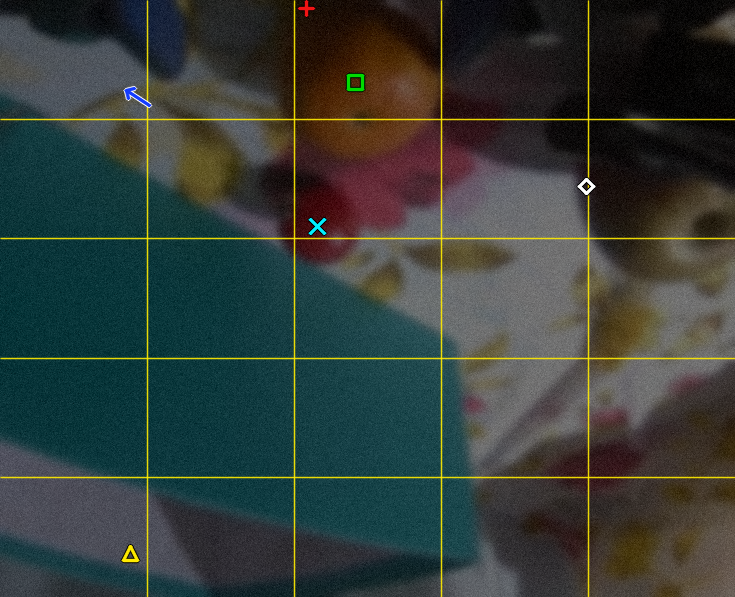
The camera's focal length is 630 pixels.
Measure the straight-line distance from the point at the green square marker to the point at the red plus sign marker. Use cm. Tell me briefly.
The distance is about 2.8 cm.
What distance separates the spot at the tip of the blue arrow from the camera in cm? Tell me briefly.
18.2 cm from the camera.
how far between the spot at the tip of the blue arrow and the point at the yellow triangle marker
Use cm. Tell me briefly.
Somewhere around 28.1 cm.
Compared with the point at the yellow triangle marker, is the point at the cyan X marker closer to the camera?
Yes
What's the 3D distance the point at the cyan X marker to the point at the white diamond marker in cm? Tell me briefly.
Close to 8.8 cm.
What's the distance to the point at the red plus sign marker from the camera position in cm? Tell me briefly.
Maybe 15.3 cm.
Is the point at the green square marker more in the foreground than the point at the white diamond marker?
Yes
